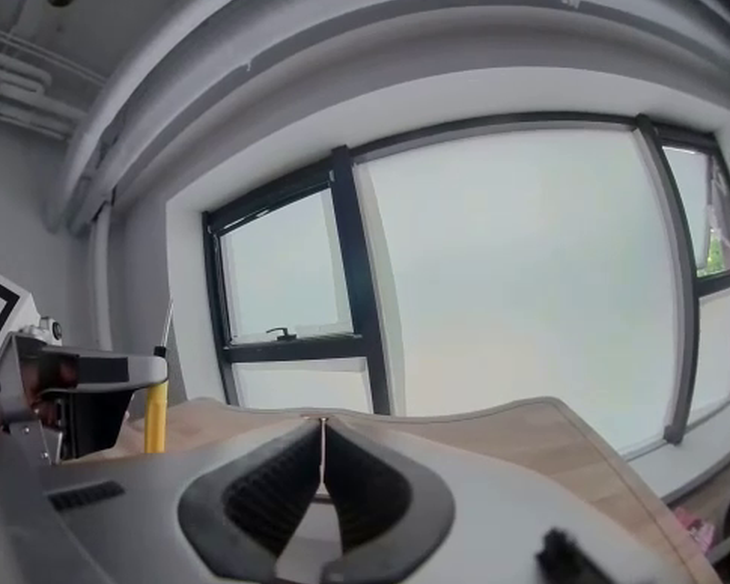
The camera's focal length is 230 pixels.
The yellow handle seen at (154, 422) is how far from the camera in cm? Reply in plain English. 12.5 centimetres or so.
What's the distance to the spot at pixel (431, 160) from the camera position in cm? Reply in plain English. About 97.1 centimetres from the camera.
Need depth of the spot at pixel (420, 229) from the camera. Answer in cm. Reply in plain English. Roughly 98.3 centimetres.
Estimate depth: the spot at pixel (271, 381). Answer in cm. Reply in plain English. 112.9 centimetres.
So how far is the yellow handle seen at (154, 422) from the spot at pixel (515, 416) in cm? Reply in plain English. roughly 67.8 centimetres
